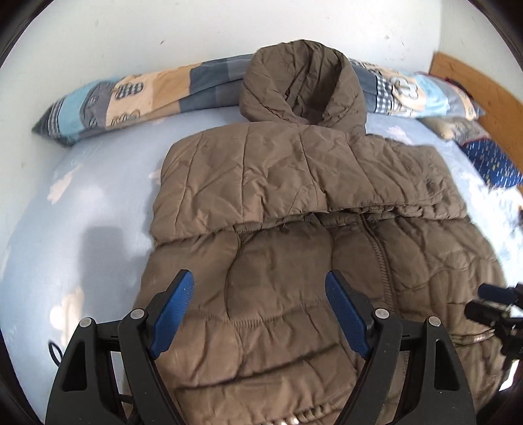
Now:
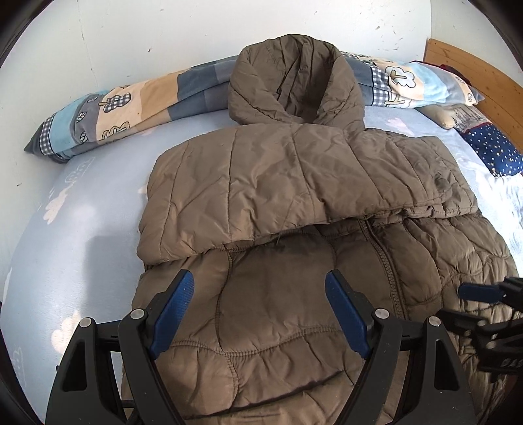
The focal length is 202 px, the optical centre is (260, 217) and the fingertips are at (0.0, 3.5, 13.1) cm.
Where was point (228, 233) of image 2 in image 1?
[242, 213]
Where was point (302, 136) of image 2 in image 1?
[308, 135]
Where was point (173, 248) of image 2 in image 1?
[188, 226]
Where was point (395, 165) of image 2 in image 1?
[390, 168]
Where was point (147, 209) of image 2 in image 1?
[163, 190]
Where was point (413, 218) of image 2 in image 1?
[404, 216]
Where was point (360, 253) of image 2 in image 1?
[355, 240]
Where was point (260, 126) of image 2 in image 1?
[270, 124]
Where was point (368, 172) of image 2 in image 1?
[365, 171]
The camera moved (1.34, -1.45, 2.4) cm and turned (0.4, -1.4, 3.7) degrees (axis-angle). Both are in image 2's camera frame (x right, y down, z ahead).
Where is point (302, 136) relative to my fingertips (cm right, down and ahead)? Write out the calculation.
Same point in image 1: (308, 135)
Lens distortion: small
With the camera's turn undone = (308, 135) rotated by (-0.4, 1.4, -3.7) degrees = (308, 133)
Disparity in x = 308 − 302 = 6 px, too small to triangulate
Depth by eye ≈ 22.8 cm
Right of the camera ≈ 5.1 cm
Down from the camera ≈ -9.9 cm
From the fingertips = (right, down, depth) − fingertips = (5.1, -9.9, 22.8) − (0.0, 3.5, 13.1) = (5.1, -13.4, 9.7) cm
If I closed now, would that point be between the fingertips? no
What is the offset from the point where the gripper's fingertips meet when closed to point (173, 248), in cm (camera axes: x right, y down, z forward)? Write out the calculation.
Same point in image 1: (188, 226)
Lens distortion: too large to triangulate
Depth by eye ≈ 17.4 cm
Right of the camera ≈ -8.2 cm
Down from the camera ≈ 2.9 cm
From the fingertips = (right, down, depth) − fingertips = (-8.2, 2.9, 17.4) − (0.0, 3.5, 13.1) = (-8.2, -0.6, 4.3) cm
If I closed now, would that point be between the fingertips? no
